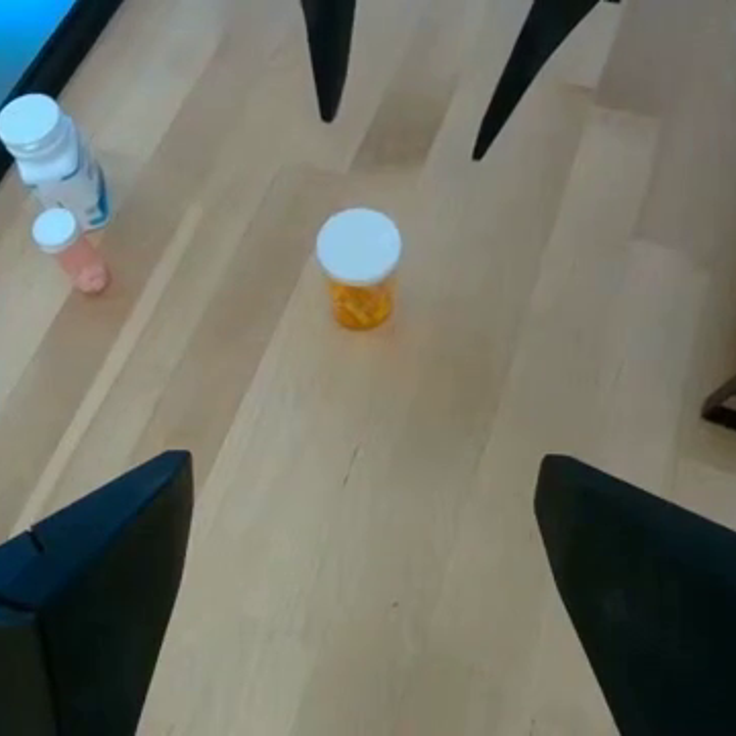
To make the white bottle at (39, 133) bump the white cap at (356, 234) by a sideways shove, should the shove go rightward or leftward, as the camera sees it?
Rightward
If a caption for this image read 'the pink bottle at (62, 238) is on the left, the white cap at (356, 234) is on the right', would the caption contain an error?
No
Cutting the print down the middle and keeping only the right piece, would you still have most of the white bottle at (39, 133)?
No
